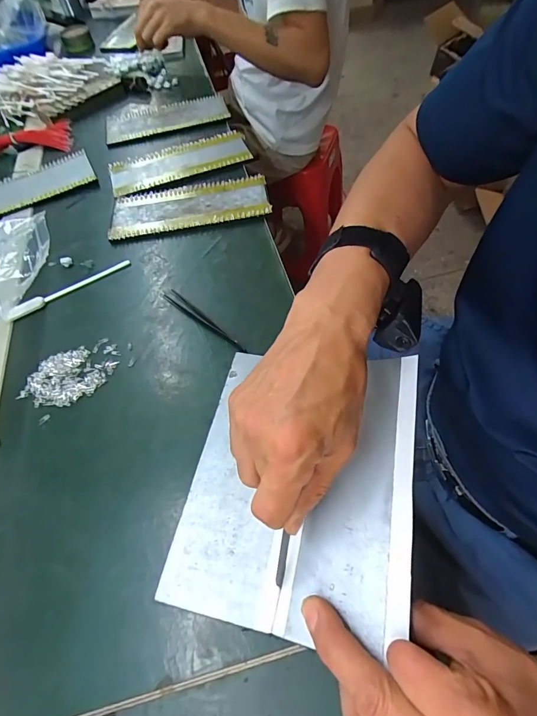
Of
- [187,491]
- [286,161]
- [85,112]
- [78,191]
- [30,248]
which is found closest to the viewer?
[187,491]

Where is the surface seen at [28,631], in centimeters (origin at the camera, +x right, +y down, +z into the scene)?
(-15.9, 18.1, 25.2)

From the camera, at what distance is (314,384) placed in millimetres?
219

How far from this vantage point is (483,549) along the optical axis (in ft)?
1.192

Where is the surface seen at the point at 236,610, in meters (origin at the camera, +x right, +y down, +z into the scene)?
(-0.020, 0.162, 0.242)

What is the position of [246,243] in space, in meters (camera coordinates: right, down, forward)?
(-0.025, -0.135, 0.436)

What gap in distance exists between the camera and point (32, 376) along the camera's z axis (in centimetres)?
35.9

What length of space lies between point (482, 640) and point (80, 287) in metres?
0.450

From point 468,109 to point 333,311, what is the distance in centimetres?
17.8

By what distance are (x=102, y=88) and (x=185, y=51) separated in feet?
0.533

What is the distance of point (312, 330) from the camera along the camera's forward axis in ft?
0.784

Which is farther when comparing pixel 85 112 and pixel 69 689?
pixel 85 112

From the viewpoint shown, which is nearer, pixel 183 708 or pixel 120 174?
pixel 183 708

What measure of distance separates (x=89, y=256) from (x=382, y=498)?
1.338 feet

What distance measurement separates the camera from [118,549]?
273mm

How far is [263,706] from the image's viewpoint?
22.1cm

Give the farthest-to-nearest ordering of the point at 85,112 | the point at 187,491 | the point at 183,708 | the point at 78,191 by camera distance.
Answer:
1. the point at 85,112
2. the point at 78,191
3. the point at 187,491
4. the point at 183,708

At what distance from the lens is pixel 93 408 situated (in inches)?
13.29

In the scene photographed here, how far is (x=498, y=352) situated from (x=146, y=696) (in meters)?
0.345

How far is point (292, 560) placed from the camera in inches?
9.92

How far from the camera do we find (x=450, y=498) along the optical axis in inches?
16.31

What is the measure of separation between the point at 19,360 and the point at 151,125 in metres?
0.422

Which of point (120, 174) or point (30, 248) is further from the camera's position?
point (120, 174)
